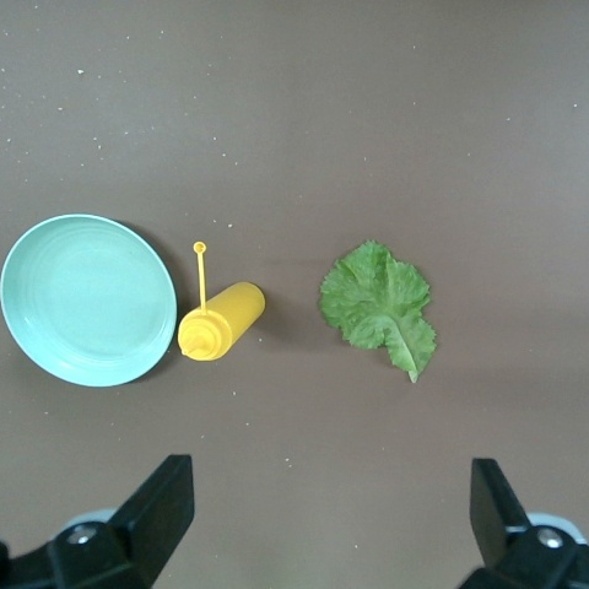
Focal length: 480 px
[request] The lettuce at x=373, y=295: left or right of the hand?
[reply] right
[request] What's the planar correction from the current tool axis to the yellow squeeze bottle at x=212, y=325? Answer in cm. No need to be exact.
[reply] left by 12 cm and up by 1 cm
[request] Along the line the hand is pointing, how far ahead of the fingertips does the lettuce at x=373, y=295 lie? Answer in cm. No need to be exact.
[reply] 38 cm
